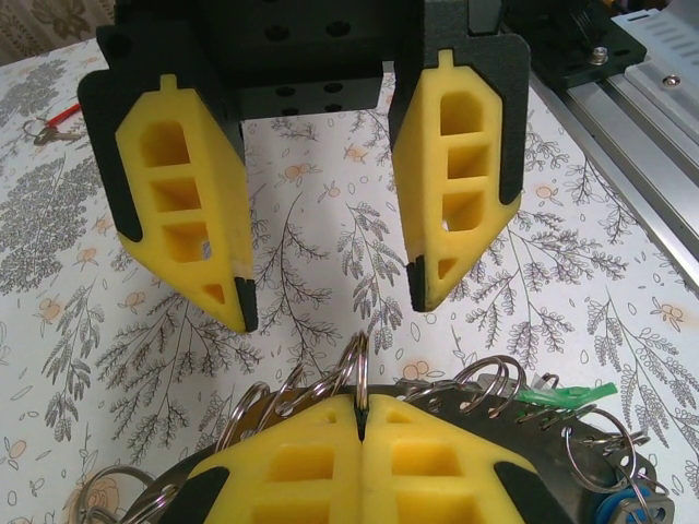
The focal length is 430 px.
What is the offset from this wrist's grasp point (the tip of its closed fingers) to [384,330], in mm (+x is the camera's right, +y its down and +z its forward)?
(15, 2, 136)

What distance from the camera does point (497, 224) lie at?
10.9cm

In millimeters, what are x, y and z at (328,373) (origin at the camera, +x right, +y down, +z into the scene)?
(-13, 58, 220)

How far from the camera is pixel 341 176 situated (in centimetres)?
30.4

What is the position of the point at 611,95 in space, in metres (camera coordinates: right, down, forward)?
(0.183, -0.119, 0.299)

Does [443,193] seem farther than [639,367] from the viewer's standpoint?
No

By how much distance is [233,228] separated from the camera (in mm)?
114

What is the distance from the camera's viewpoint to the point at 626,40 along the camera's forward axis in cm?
31.5

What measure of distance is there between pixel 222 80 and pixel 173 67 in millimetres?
35

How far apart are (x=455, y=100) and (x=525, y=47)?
20 mm

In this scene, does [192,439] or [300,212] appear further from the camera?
[300,212]

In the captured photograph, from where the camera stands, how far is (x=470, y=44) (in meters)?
0.098

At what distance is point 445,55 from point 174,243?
0.080 meters

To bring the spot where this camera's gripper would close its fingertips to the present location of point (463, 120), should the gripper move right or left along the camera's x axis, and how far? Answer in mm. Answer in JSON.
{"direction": "right", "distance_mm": 26}

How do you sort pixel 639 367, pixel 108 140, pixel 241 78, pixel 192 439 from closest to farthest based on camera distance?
pixel 108 140, pixel 241 78, pixel 639 367, pixel 192 439

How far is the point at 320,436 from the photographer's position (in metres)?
0.073

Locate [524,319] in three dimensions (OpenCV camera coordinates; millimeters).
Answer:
(88, 29, 217)

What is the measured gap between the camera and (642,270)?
0.721 ft

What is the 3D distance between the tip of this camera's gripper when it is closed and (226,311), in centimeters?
4.4

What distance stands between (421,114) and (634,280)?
0.179 metres

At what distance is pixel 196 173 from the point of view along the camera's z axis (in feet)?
0.328

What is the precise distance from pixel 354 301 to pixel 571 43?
269 mm

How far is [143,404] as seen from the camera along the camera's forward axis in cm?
23.3

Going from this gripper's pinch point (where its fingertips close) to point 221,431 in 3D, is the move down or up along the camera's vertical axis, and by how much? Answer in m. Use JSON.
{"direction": "down", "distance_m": 0.051}

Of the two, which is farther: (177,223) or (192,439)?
(192,439)

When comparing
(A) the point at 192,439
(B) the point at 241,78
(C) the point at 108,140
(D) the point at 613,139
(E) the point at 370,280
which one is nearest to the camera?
(C) the point at 108,140

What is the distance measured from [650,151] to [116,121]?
0.295 m
